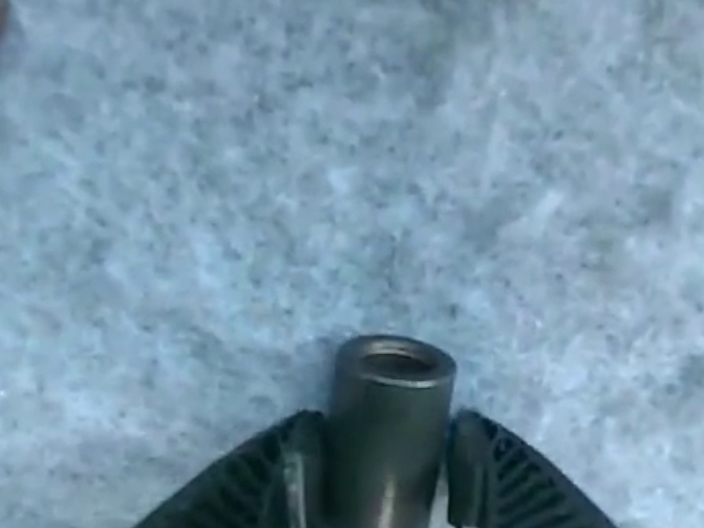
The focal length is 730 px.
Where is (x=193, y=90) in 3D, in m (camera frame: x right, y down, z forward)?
(-0.023, -0.025, 0.110)

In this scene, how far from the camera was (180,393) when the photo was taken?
12.2cm

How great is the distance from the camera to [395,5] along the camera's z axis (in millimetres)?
105

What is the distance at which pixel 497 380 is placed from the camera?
119 millimetres

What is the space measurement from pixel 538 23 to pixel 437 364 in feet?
0.169

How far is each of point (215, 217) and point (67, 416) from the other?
4.2cm

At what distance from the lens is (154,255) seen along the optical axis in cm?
11.7

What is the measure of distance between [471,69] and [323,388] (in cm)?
5.5

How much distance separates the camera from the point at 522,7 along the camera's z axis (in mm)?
104

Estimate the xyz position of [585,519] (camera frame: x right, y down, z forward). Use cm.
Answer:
(3.0, 3.3, 9.1)

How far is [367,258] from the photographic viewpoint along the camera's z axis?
114 mm

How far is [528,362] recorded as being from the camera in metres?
0.117

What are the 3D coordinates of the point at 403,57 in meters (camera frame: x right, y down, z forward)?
(0.007, -0.029, 0.107)

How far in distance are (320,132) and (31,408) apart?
65 mm

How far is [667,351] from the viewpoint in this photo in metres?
0.116

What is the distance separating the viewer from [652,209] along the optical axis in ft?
0.361

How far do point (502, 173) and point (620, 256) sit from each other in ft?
0.075

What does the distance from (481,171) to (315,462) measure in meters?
0.050
